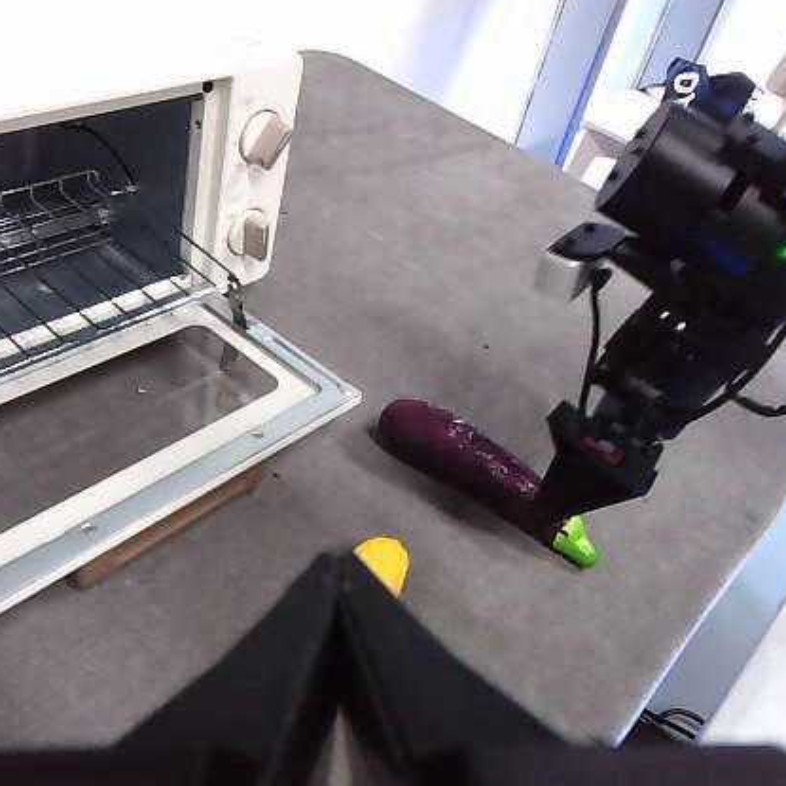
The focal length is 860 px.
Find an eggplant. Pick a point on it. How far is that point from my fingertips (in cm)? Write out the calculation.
Where the fingertips would meet: at (343, 614), depth: about 12.3 cm
Eggplant: at (432, 440), depth: about 57.5 cm
Ahead = object depth - fingertip depth = 57.5 - 12.3 = 45.2 cm
Right of the fingertips: about 6.4 cm
Down from the fingertips: about -0.8 cm
Straight-line distance = sqrt(ahead^2 + right^2 + down^2) = sqrt(45.2^2 + 6.4^2 + (-0.8)^2) = 45.7 cm
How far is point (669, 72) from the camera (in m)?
2.01
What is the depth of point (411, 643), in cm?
9.9
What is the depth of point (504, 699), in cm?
8.6
